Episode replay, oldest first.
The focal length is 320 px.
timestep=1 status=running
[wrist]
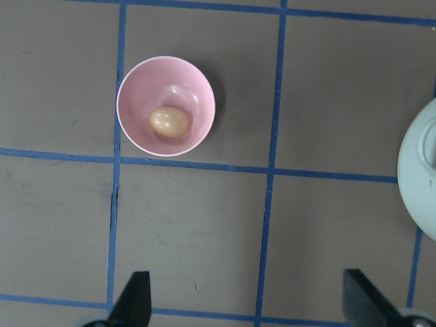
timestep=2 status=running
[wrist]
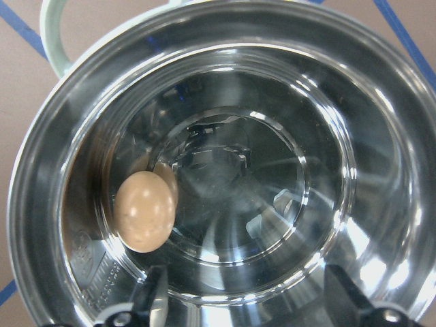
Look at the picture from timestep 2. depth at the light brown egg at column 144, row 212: 22.8 centimetres.
